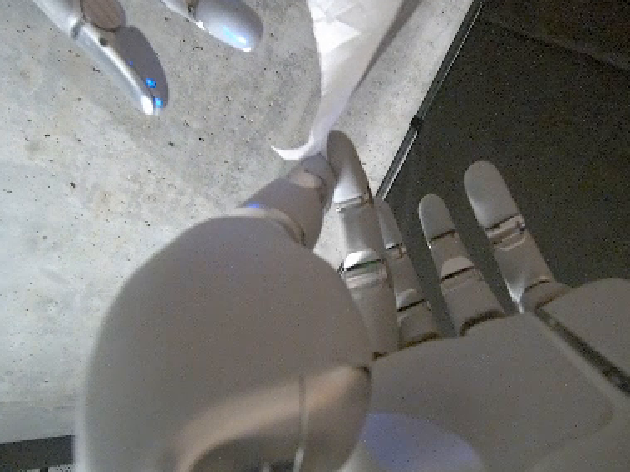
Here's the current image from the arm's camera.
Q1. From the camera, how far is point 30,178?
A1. 752mm

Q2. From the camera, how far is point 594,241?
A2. 432mm

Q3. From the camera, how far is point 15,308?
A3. 908mm

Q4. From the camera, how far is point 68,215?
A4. 813mm

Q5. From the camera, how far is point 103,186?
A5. 795mm

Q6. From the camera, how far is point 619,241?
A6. 406mm

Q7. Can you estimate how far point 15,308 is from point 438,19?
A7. 1072mm

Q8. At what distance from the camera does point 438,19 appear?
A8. 765mm

